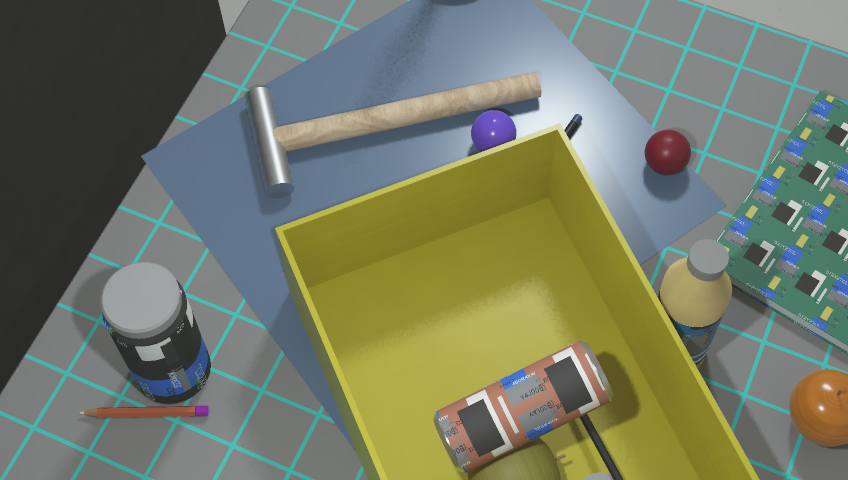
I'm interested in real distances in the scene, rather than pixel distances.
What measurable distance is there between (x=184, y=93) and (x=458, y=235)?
675 millimetres

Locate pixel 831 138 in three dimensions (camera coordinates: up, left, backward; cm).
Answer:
(9.6, -38.4, -126.5)

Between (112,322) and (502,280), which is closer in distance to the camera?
(112,322)

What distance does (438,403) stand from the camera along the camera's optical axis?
115.8cm

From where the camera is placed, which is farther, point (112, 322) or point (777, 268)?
point (777, 268)

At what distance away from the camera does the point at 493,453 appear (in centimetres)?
103.0

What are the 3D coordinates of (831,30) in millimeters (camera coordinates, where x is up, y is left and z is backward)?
(331, -645, -2126)

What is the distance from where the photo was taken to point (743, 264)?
3.949 feet

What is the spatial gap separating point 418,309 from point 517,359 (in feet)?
0.327

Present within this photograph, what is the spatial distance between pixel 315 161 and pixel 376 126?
0.220 ft

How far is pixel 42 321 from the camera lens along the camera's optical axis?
5.357 ft

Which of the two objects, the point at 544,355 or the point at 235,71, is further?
the point at 235,71

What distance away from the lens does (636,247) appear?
4.035 ft

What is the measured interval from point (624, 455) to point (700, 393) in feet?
0.392

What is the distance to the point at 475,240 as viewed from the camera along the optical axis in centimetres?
123.2

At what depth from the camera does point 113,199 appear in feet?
5.560

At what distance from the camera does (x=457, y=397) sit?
116.0cm
